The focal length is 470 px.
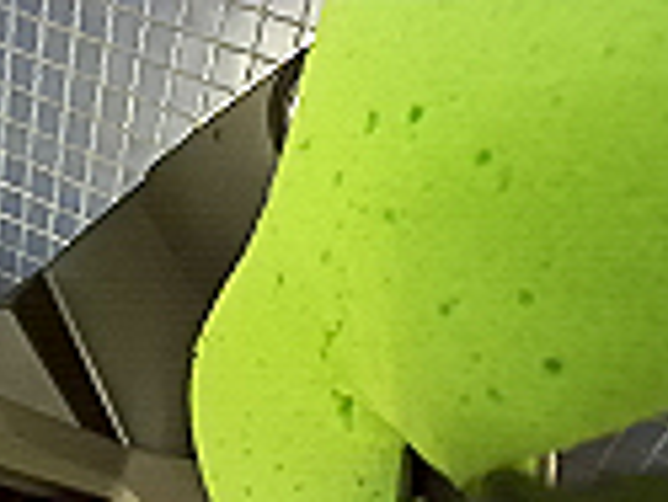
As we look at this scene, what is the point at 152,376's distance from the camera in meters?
0.436

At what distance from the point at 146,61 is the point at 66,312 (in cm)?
34.9

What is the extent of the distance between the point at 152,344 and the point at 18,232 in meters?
0.471

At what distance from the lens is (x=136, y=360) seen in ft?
1.438

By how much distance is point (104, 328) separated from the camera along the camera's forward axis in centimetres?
44.3

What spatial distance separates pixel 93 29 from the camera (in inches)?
24.83

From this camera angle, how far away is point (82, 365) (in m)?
0.464

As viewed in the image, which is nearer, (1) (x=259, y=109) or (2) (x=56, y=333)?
(1) (x=259, y=109)

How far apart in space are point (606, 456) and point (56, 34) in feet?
2.950

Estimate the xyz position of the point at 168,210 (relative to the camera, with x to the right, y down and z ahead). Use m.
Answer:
(-0.127, -0.031, 0.367)

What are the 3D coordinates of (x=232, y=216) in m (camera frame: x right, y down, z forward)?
(-0.073, -0.025, 0.344)

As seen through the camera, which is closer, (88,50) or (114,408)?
(114,408)

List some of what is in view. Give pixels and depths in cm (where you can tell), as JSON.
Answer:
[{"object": "small-tiled floor", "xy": [61, 136], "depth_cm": 68.6}, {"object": "sponge", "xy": [526, 226]}]

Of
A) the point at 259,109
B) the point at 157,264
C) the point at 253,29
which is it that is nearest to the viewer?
the point at 259,109

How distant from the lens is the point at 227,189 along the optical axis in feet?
1.120

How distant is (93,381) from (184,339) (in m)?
0.127

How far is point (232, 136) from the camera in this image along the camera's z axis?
0.331 m

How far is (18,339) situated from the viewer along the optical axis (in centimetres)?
45.3
